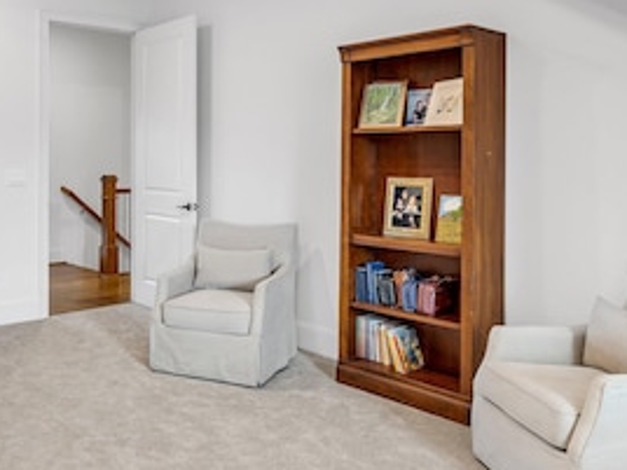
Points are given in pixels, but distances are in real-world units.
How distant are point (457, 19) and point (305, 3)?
1042mm

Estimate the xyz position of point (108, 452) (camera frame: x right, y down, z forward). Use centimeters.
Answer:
(-84, 88, 279)

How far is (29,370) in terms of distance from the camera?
3657mm

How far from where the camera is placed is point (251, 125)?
4592 mm

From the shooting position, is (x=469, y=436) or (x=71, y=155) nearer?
(x=469, y=436)

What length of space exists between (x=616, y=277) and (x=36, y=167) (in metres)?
3.50

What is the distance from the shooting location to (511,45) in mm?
3452

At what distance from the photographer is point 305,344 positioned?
4.47 metres

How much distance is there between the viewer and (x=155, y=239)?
507 cm

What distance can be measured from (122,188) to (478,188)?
15.6ft

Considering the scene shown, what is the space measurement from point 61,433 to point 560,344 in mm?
2067

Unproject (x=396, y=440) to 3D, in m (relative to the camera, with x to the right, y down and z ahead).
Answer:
(0.31, 0.85, 3.17)

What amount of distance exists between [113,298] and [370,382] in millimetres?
2643

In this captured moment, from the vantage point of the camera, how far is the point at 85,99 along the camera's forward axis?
7.17 meters

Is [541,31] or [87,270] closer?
[541,31]

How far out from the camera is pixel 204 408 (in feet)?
11.0

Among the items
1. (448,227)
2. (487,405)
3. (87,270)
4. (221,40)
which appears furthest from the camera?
(87,270)

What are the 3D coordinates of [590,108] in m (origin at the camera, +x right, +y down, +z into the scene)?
(1.15, -0.57, 3.28)

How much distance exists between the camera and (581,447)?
247cm

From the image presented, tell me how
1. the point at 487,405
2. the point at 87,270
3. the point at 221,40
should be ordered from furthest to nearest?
the point at 87,270, the point at 221,40, the point at 487,405

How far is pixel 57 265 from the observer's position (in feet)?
23.1

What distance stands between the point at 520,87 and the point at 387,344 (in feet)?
4.65

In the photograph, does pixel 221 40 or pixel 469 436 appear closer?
pixel 469 436
